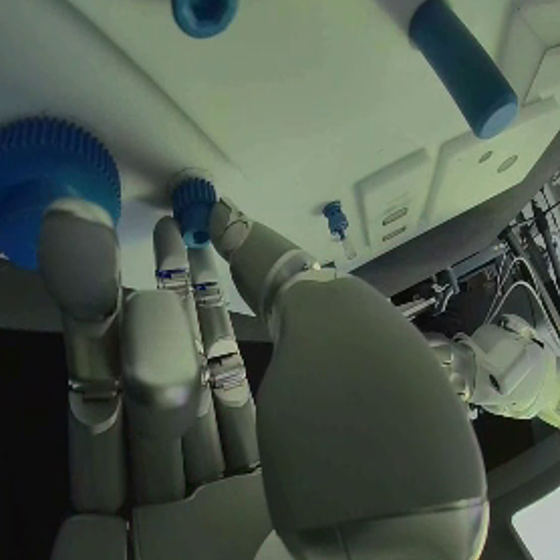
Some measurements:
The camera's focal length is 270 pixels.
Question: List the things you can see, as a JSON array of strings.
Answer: ["grey robotic hand", "pale panel", "large ridged blue wheel", "small ridged blue piece", "blue cylinder", "blue round piece with a hollow centre", "small blue fitting with a clear tip", "pale robotic device", "cables"]

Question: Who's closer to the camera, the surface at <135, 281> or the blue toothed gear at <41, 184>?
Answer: the blue toothed gear at <41, 184>

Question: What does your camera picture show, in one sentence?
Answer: It shows a grey robotic hand reaching toward a small ridged blue part on a pale panel that holds other blue parts.

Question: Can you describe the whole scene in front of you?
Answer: A grey robotic hand with jointed fingers reaches toward a pale panel fitted with several blue parts, including ridged round pieces and a smooth cylinder. The thumb and fingers are close to a small ridged blue piece. On the right, part of another pale robotic device and some cables can be seen against a dark background.

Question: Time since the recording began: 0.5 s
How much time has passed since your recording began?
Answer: 0.5 s have passed since the recording began.

